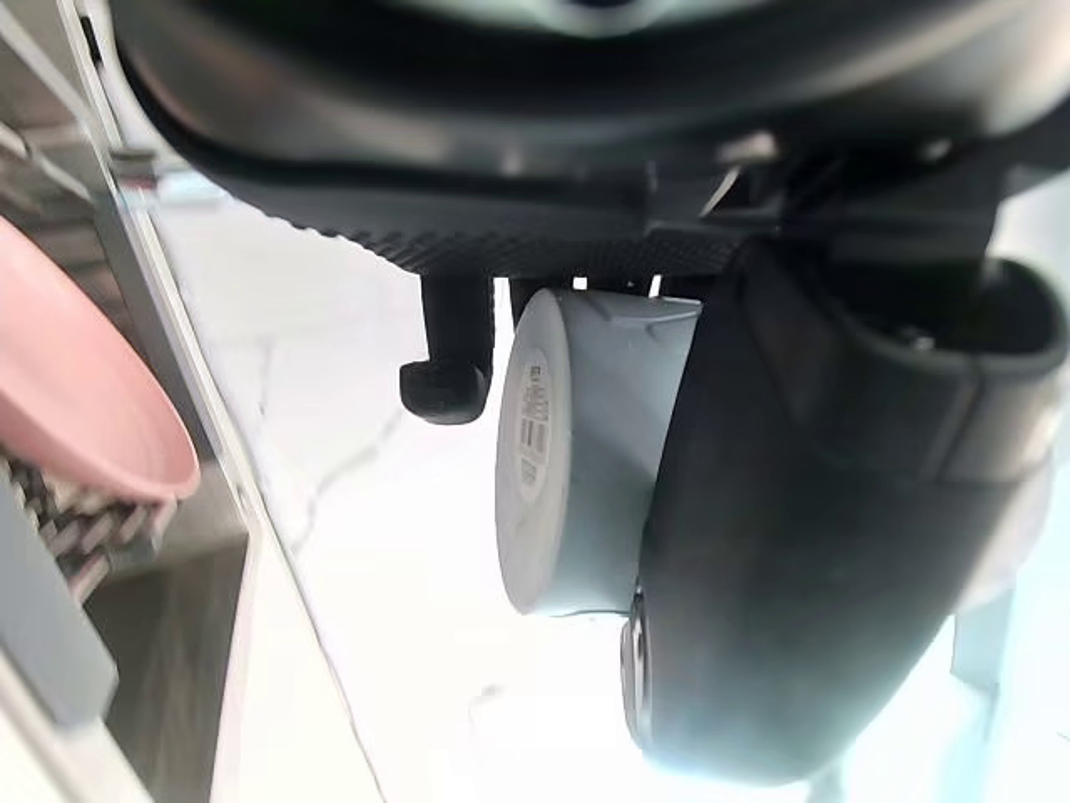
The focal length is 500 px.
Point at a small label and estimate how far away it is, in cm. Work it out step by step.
Pixel: (532, 422)
Edge pixels: (534, 350), (534, 497)
Size in pixels = 497 - 350 = 147 px
Actual size ≈ 2.9 cm
Depth = focal length × actual size / size in pixels = 500 × 2.9 / 147 = 9.9 cm
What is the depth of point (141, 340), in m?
0.378
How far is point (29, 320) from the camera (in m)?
0.287
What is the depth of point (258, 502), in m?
0.568
